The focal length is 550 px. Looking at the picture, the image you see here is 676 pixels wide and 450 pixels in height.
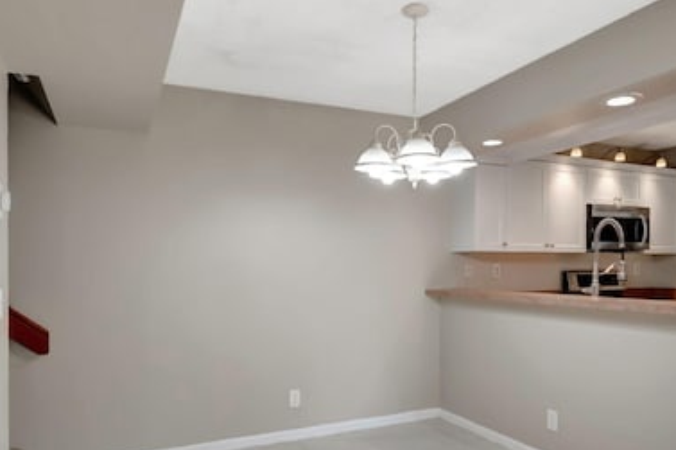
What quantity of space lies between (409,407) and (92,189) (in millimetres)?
2948

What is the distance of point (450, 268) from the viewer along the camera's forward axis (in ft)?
15.8

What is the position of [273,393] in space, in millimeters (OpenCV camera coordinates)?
(-478, 1275, 4091)

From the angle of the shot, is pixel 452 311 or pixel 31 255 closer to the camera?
pixel 31 255

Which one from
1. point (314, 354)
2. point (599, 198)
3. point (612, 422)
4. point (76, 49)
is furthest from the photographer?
point (599, 198)

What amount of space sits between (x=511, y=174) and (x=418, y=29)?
6.89 ft

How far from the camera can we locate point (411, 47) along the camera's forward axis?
10.8ft

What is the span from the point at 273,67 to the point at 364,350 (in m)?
2.26

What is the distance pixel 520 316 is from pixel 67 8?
3.16 metres

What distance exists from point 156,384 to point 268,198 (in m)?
1.53

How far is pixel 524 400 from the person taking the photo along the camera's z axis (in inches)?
146

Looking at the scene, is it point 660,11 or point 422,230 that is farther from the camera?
point 422,230

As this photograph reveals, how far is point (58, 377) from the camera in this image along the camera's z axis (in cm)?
357

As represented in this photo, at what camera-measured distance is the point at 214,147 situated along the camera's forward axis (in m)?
4.07

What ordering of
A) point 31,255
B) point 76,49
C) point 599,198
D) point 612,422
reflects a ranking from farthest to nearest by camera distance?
point 599,198 > point 31,255 > point 612,422 > point 76,49

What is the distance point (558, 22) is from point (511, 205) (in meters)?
2.09

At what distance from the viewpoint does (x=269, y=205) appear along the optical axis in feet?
13.8

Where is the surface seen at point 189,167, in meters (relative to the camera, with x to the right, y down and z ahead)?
(-1.03, -0.39, 3.98)

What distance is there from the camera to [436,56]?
341 centimetres

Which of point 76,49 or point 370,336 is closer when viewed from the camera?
point 76,49

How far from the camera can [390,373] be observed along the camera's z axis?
176 inches

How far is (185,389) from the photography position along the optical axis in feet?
12.6

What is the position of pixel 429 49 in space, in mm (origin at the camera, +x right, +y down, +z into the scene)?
(548, -1025, 3308)
